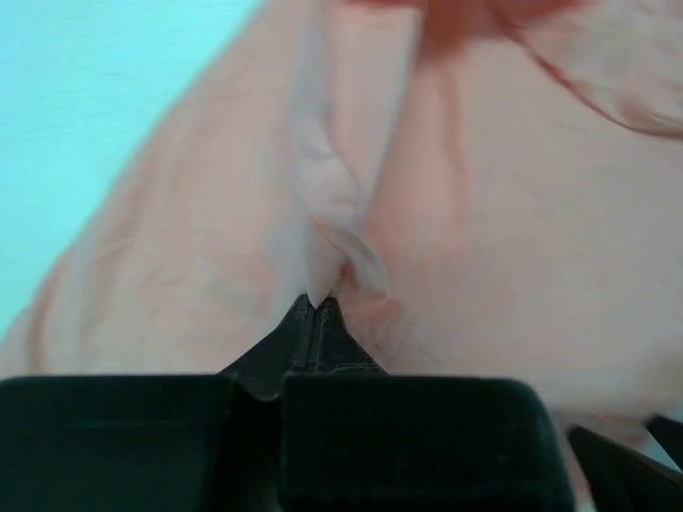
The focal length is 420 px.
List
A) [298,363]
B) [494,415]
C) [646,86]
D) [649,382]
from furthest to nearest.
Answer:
1. [649,382]
2. [646,86]
3. [298,363]
4. [494,415]

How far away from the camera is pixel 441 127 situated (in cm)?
28.5

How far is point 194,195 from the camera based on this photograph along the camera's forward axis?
30.0cm

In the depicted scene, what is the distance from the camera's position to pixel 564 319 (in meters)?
0.30

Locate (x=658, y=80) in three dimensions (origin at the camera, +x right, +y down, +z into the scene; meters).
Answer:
(0.214, -0.118, 0.273)

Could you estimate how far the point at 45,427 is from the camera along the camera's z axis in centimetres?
3.2

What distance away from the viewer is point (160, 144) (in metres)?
0.30

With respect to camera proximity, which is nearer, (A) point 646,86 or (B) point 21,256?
(A) point 646,86

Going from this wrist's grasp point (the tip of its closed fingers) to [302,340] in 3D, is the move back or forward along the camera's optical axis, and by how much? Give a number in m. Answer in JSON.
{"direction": "back", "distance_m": 0.049}

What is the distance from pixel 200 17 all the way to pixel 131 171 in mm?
117

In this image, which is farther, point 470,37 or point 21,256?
point 21,256

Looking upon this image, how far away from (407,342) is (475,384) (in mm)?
278

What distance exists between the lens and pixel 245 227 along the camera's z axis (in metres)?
0.30

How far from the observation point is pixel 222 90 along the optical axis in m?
0.29

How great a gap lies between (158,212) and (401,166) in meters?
0.18

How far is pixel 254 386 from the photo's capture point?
0.07 metres

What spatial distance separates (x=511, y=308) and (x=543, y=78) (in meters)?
0.16

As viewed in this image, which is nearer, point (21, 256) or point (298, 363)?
point (298, 363)

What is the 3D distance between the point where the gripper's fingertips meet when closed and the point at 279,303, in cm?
15.6

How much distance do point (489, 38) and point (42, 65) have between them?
312 mm

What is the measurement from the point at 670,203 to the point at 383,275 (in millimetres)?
202

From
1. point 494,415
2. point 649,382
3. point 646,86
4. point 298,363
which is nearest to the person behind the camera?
point 494,415

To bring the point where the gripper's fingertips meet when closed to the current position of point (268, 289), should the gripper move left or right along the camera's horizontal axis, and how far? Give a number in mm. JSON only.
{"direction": "left", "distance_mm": 41}

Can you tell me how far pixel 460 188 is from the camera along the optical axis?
0.29 meters

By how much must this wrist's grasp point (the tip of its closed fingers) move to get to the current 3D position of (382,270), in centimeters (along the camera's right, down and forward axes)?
(4.0, -1.0, 14.5)

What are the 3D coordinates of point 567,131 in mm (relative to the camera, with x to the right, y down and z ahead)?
(158, -87, 281)

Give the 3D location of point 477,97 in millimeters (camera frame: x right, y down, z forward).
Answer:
(97, -110, 281)
